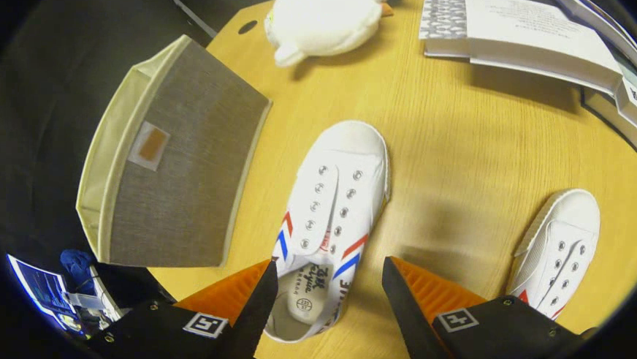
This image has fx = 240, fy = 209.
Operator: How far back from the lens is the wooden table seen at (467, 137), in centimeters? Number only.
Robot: 20.4
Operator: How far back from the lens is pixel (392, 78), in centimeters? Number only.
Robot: 25.9
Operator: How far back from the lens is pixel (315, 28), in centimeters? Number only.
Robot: 22.8
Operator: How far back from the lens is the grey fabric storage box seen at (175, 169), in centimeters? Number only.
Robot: 21.0
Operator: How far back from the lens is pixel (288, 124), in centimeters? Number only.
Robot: 30.2
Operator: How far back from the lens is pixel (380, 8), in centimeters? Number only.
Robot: 20.7
